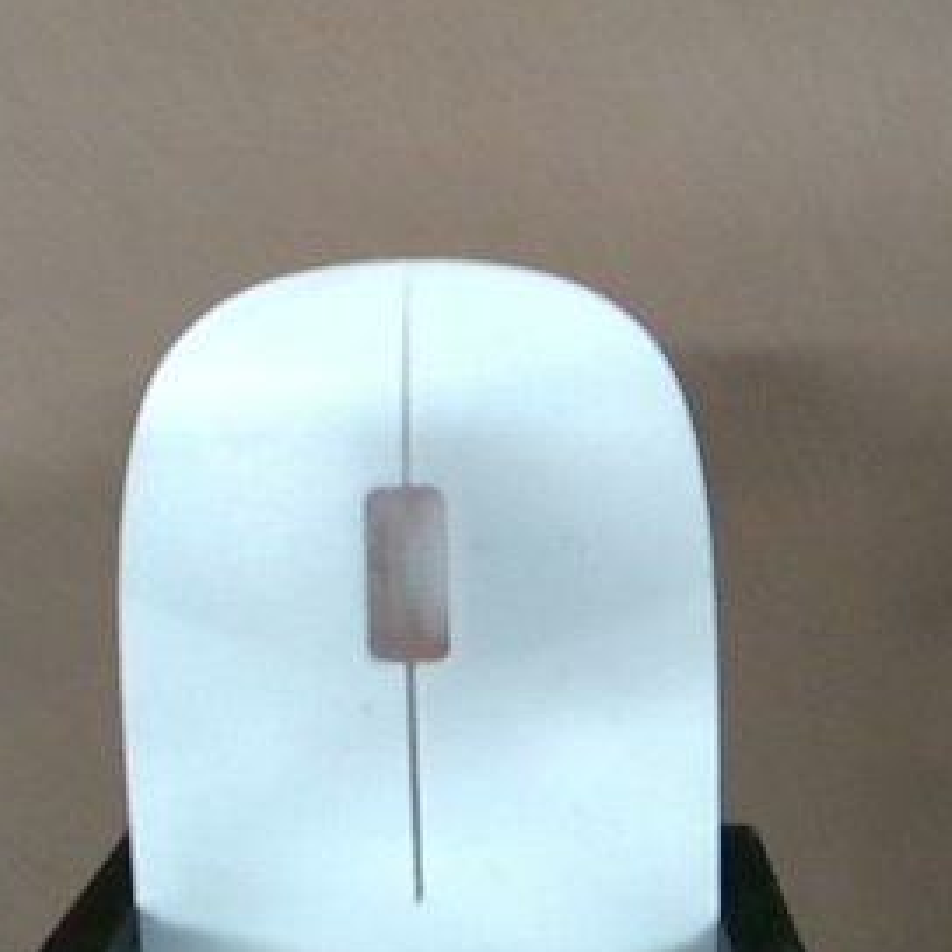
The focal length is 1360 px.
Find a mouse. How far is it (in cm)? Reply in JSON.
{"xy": [421, 621], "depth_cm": 12.6}
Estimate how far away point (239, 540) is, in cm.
12.7
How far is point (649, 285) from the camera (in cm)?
20.5
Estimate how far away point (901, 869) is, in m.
0.210
